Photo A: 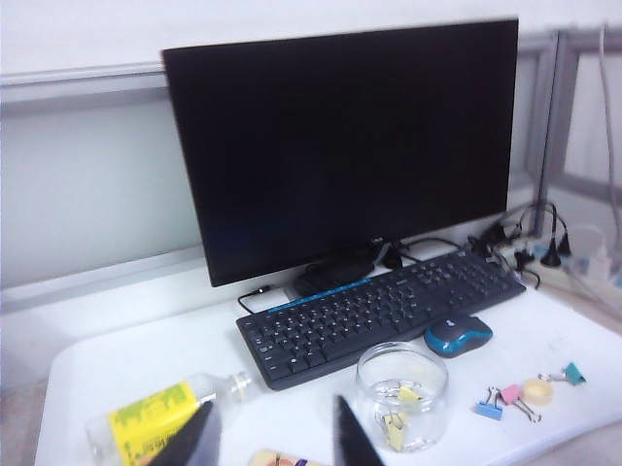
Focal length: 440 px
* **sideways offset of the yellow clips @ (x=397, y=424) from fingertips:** Right by 9.1 centimetres.
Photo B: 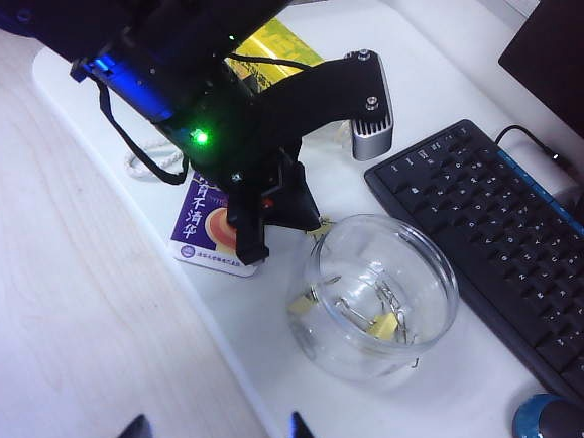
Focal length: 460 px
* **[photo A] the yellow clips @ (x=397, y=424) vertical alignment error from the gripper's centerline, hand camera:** Down by 33.6 centimetres.
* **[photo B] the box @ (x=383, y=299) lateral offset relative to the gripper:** Right by 9.7 centimetres.
